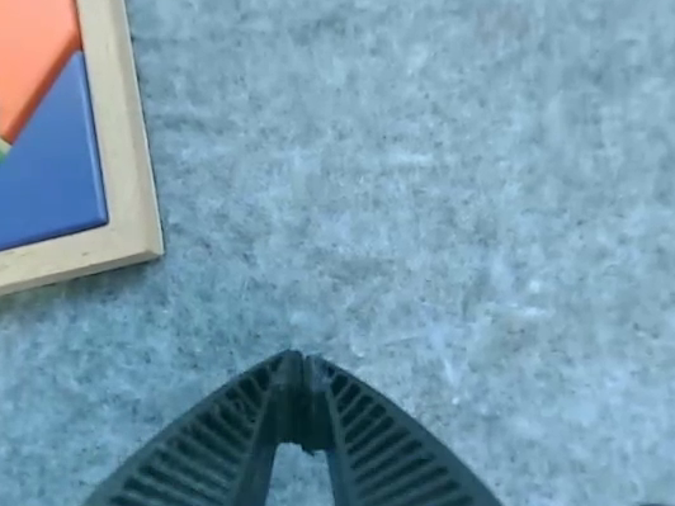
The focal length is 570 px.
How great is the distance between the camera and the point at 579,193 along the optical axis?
0.135 meters

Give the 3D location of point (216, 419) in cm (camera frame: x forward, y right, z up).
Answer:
(10.3, -2.2, -3.0)

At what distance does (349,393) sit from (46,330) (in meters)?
0.086

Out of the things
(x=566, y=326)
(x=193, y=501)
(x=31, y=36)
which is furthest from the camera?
(x=31, y=36)

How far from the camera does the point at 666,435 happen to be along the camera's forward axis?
0.405 ft

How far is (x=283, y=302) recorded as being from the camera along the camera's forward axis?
0.461 ft

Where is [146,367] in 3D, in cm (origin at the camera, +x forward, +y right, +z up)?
(14.3, -4.8, -2.9)

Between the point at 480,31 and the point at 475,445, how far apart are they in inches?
3.96

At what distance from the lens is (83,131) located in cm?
14.7

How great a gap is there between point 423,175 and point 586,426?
68 mm

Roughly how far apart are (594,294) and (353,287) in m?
0.055

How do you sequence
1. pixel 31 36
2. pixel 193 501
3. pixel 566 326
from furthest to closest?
pixel 31 36 → pixel 566 326 → pixel 193 501

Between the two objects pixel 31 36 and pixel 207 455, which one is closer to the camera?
pixel 207 455

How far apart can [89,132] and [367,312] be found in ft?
0.275

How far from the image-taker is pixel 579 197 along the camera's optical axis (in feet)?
0.441

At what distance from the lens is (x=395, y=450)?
0.095m

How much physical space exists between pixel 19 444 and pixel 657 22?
18.8 centimetres

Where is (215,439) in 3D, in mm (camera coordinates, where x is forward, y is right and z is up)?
(97, -21, -32)

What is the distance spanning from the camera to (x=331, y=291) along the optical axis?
13.9cm

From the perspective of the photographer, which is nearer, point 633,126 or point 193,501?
point 193,501

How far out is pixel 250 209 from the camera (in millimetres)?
146

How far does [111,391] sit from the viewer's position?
0.143m

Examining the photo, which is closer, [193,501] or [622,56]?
[193,501]
